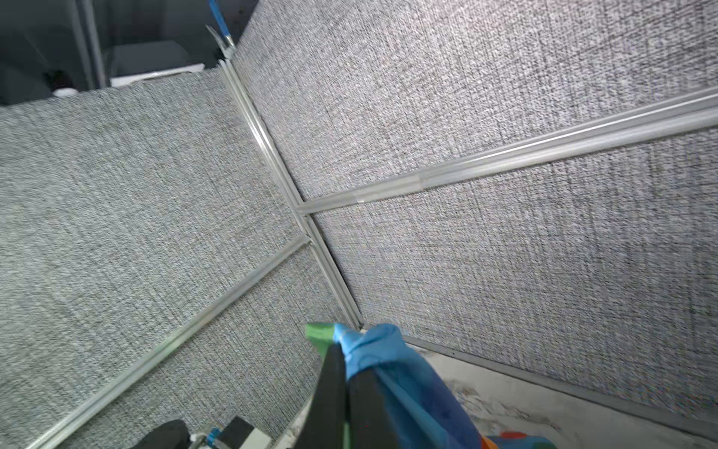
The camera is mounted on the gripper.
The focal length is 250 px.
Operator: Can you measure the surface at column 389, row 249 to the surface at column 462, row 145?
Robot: 35.0 centimetres.
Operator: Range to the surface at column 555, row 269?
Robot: 45.3 centimetres.
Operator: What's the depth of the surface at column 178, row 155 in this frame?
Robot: 66.4 centimetres.
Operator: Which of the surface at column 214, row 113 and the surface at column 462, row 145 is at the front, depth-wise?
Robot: The surface at column 462, row 145.
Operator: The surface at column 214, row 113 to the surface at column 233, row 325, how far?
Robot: 57.1 centimetres.
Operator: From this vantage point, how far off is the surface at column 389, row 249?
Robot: 71.7 centimetres.
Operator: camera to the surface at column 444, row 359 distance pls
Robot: 66.9 centimetres.
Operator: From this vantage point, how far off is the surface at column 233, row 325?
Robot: 71.1 centimetres.
